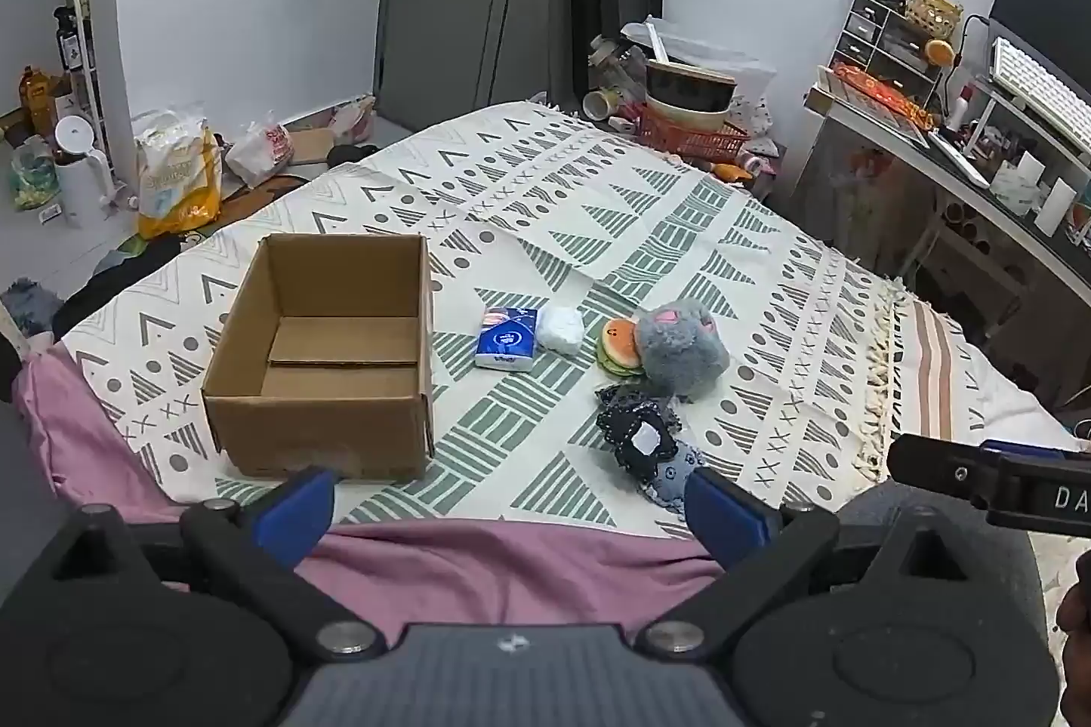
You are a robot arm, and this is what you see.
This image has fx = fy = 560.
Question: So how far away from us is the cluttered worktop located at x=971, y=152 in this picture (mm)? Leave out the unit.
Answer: 722

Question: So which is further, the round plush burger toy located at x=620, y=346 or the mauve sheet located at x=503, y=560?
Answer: round plush burger toy

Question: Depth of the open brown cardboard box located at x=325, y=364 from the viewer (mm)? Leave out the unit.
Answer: 487

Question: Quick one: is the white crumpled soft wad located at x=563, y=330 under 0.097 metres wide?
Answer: yes

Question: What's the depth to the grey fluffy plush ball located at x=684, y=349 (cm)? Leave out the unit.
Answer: 46.9

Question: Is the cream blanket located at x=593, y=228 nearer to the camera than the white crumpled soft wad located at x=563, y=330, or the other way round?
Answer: white crumpled soft wad

